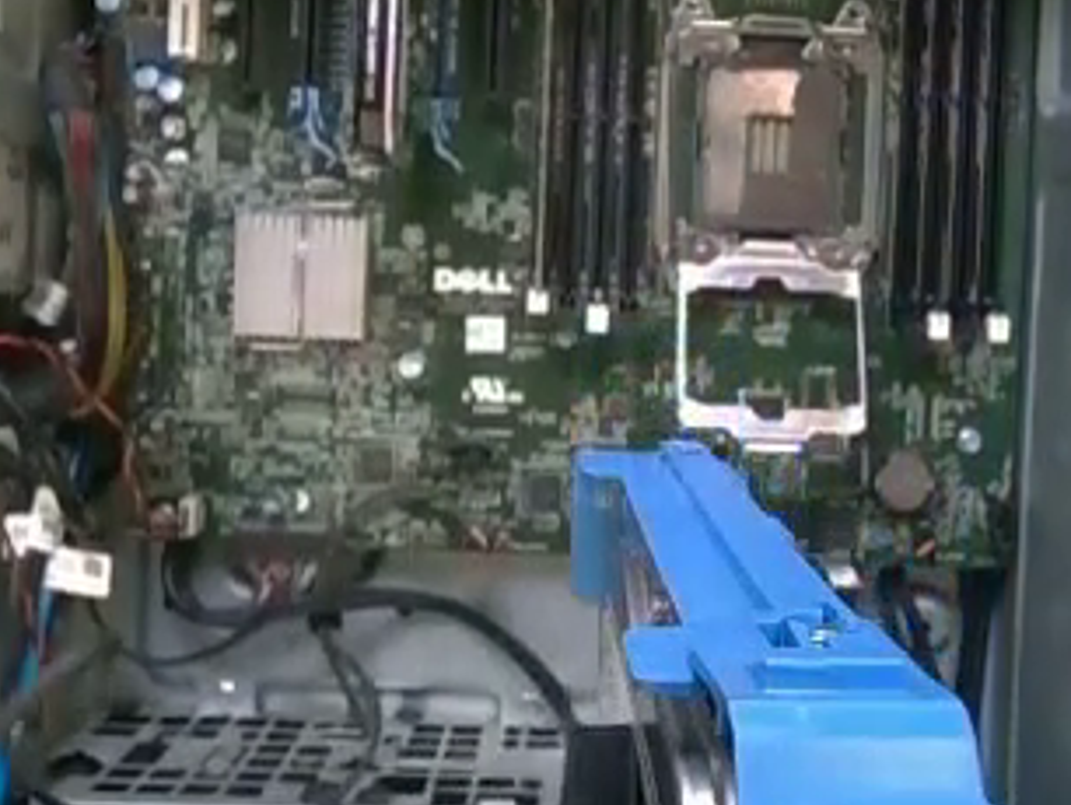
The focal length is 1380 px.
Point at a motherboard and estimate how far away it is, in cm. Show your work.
Location: (575, 61)
Opposite edges: (129, 114), (1028, 139)
Apparent size = √((1028 - 129)² + (139 - 114)²) = 899 px
Actual size ≈ 30.7 cm
Distance = focal length · actual size / apparent size = 1380 · 30.7 / 899 = 47.1 cm
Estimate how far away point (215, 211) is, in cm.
46.4
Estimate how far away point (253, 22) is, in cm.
46.1
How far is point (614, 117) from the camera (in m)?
0.468
